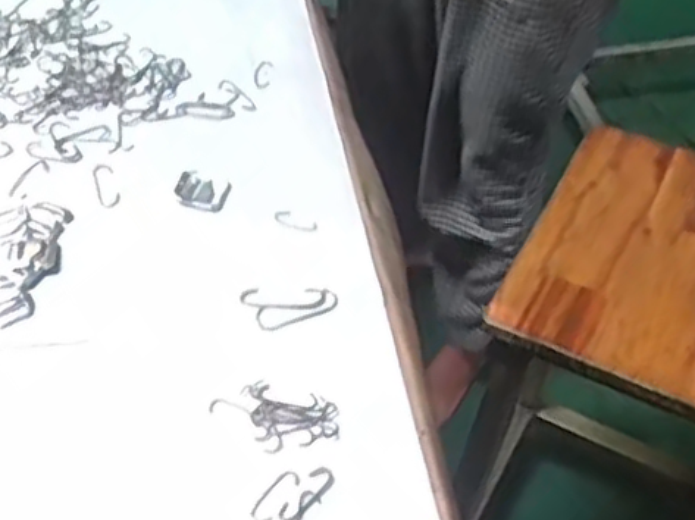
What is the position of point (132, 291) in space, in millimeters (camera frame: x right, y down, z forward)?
(-136, 20, 571)

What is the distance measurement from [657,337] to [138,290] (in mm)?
422

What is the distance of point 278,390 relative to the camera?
0.52m

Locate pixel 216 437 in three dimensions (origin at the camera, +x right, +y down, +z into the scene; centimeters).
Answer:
(-7.2, 9.8, 49.7)

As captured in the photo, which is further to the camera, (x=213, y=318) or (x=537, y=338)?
(x=537, y=338)

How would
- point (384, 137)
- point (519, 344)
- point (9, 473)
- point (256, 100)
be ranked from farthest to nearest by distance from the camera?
point (384, 137)
point (519, 344)
point (256, 100)
point (9, 473)

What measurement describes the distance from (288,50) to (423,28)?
385 mm

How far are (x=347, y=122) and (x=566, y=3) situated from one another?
1.211 ft

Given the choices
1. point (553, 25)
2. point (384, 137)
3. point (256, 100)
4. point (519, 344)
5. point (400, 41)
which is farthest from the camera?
point (384, 137)

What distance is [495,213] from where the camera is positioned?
1188 mm

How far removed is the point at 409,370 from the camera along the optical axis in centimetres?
53.4

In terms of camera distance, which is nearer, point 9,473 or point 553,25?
point 9,473

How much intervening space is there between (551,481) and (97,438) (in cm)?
107.3

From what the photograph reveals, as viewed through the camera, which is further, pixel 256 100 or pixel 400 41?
pixel 400 41

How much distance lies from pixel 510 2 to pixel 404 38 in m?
0.21

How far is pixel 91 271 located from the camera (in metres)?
0.58

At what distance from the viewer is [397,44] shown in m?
1.14

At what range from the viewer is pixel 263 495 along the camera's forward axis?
1.560 ft

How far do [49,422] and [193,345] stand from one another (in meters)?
0.10

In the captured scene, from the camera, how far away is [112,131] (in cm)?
67.5

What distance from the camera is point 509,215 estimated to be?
1188mm

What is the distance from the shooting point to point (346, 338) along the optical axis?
1.774ft

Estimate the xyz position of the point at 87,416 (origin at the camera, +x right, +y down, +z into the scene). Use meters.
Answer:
(-0.148, 0.089, 0.504)
